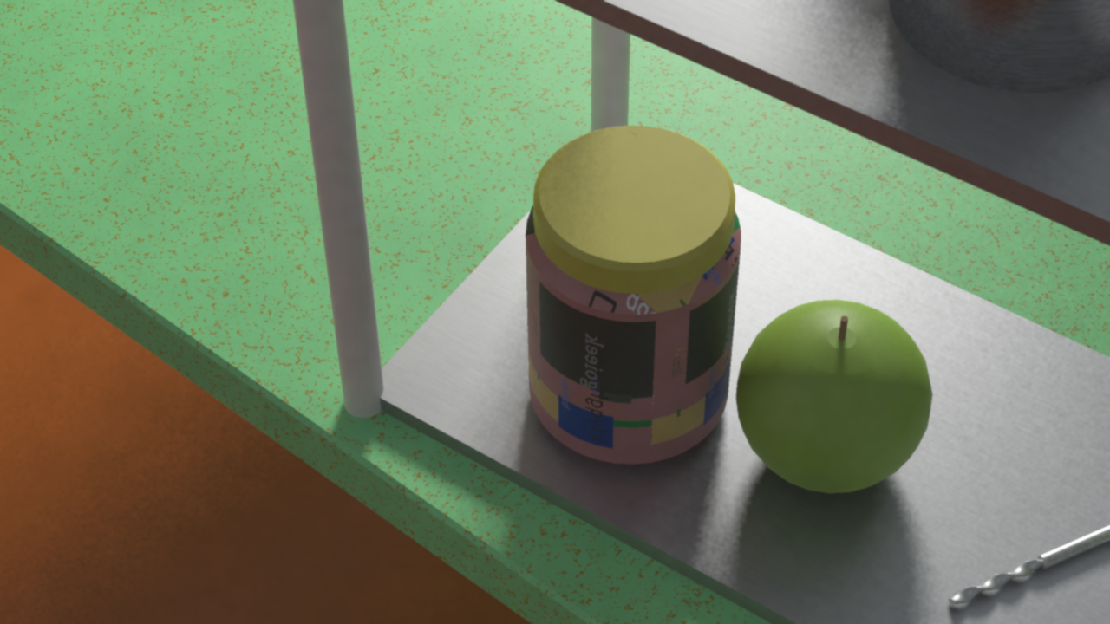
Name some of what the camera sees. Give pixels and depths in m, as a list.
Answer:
- jar (631, 293): 0.719 m

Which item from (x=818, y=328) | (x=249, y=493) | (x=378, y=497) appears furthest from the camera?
(x=249, y=493)

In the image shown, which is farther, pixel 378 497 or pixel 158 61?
pixel 158 61

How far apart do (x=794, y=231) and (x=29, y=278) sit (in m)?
0.954

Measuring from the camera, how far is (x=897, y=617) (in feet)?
2.454

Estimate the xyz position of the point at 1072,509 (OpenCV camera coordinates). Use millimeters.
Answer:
(184, 70, 777)

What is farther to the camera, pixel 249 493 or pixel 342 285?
pixel 249 493

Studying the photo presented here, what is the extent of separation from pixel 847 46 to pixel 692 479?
9.62 inches

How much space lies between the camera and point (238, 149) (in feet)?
2.986

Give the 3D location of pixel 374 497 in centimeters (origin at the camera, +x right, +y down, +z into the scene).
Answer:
(-6.7, 6.9, 81.5)

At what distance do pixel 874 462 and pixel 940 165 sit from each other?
20.6cm

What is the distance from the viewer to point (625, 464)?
2.598ft

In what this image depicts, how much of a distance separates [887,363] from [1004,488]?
0.252 feet

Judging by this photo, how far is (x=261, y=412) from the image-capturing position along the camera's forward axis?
838 millimetres

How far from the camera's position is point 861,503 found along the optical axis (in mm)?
779

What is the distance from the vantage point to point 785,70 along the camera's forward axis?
1.893ft

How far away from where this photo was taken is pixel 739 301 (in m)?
0.843

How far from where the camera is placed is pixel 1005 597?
0.753 metres
